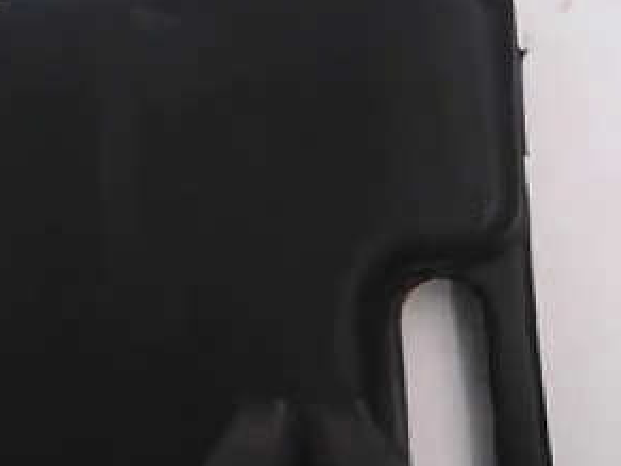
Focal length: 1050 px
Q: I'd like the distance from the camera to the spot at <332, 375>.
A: 26.7 centimetres.
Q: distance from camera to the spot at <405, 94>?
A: 27.1 centimetres.
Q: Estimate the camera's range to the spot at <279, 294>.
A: 27.1 centimetres.
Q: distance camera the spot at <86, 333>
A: 27.9 centimetres.
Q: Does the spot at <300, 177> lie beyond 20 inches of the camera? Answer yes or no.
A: No.
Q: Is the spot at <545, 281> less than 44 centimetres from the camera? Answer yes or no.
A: Yes.
